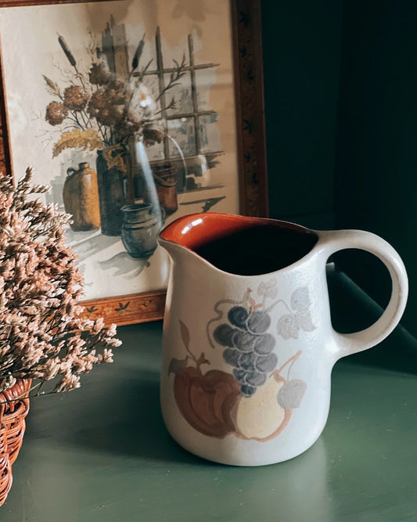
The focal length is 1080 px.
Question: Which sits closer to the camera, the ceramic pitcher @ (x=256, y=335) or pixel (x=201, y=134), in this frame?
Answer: The nearer one is the ceramic pitcher @ (x=256, y=335).

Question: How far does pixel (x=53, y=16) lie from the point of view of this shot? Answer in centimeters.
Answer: Estimated at 90.6 centimeters.

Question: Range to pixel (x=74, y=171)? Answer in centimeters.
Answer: Somewhere near 94.0 centimeters.

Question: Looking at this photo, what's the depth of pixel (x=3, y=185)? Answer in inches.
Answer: Depth: 28.9 inches.

